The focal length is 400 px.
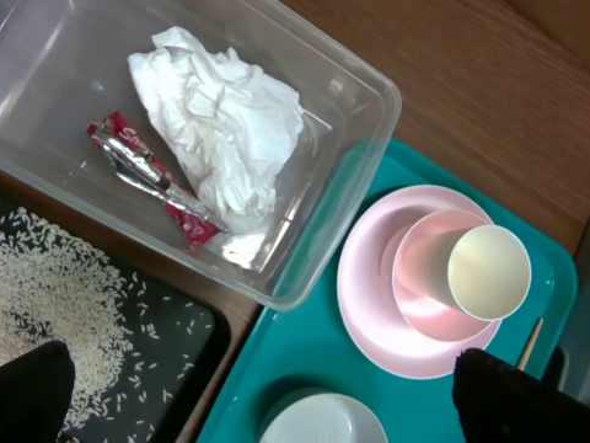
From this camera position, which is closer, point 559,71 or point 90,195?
point 90,195

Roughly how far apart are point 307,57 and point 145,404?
321 mm

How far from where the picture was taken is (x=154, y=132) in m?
0.338

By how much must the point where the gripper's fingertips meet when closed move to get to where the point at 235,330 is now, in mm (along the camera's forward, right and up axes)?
(270, -48, -66)

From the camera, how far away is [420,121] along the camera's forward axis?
1.378ft

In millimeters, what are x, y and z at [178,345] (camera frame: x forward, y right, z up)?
(348, -104, -110)

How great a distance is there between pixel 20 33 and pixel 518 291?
45.9 centimetres

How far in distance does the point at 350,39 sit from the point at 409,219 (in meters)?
0.187

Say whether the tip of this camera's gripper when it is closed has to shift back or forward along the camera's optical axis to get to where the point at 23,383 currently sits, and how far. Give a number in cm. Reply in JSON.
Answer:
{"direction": "back", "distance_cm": 2.3}

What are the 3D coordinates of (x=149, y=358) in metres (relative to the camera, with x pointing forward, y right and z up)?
(0.341, -0.128, -0.120)

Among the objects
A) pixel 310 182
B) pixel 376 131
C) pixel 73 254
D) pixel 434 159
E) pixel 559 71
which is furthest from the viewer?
pixel 559 71

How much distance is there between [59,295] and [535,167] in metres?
0.498

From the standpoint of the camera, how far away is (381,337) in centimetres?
39.3

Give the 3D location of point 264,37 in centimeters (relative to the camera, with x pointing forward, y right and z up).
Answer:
(31.8, -2.5, 14.7)

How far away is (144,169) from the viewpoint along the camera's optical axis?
11.57 inches

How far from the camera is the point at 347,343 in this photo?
392 millimetres

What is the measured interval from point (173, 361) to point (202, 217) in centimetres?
13.3

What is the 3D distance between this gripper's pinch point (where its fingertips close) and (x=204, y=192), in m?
0.238

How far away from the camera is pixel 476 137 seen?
43.8 cm

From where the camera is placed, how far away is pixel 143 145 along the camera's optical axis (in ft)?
0.995

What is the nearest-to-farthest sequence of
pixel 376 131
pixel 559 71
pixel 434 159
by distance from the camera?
pixel 376 131, pixel 434 159, pixel 559 71

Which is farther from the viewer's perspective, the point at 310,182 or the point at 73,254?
the point at 310,182

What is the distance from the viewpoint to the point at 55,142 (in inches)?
12.57

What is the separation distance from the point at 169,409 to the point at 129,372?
4.9cm

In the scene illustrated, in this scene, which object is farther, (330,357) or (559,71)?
(559,71)

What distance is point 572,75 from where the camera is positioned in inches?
18.60

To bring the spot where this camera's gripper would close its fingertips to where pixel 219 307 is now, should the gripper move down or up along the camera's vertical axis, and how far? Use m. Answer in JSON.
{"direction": "down", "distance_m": 0.044}
